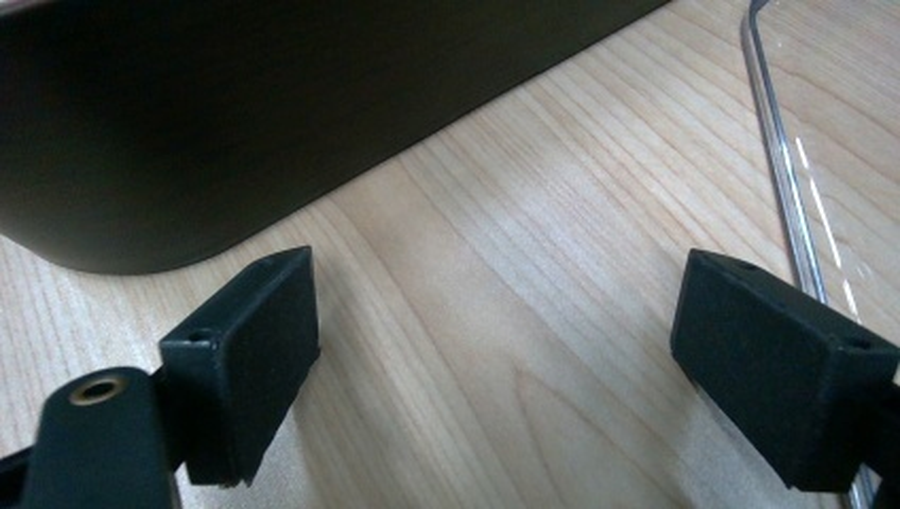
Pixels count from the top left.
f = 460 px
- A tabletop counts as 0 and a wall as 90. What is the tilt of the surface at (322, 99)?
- approx. 89 deg
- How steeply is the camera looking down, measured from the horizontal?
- approx. 62 deg
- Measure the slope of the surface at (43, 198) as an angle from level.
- approx. 89 deg
